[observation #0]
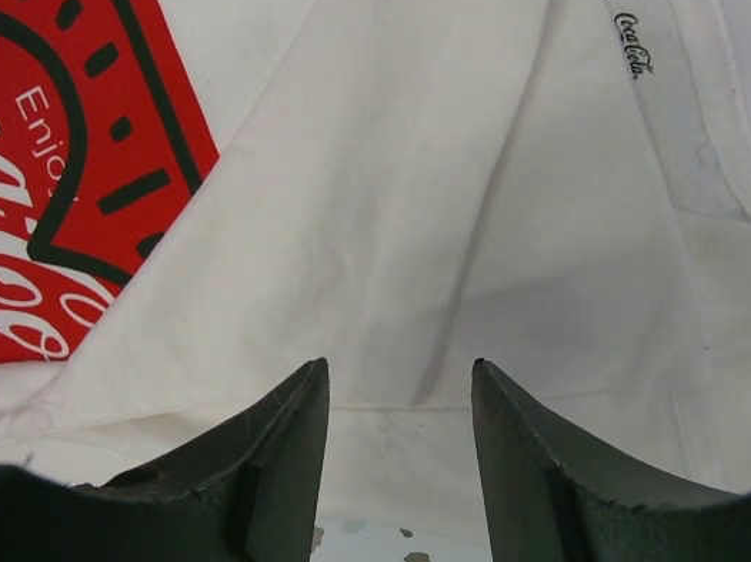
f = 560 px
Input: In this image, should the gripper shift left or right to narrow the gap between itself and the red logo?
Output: Left.
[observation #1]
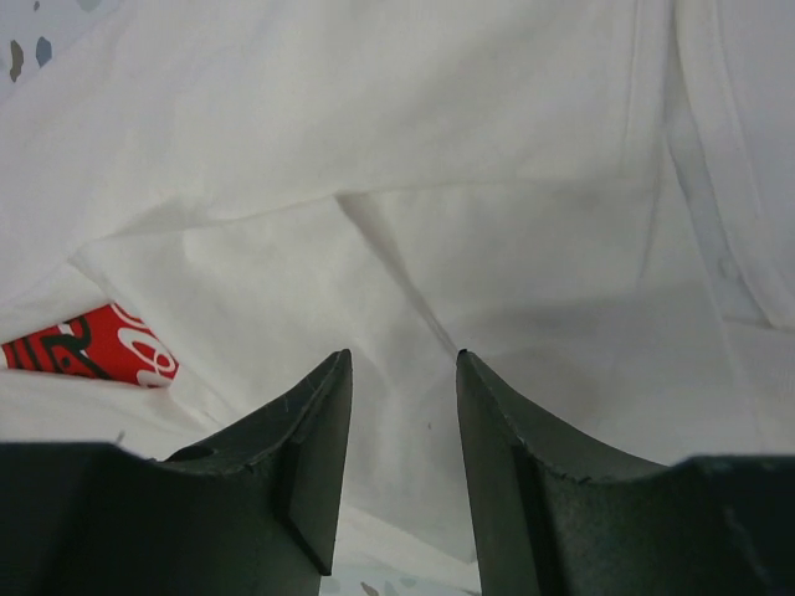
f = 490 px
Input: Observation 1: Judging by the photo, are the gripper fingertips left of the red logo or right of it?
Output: Right.
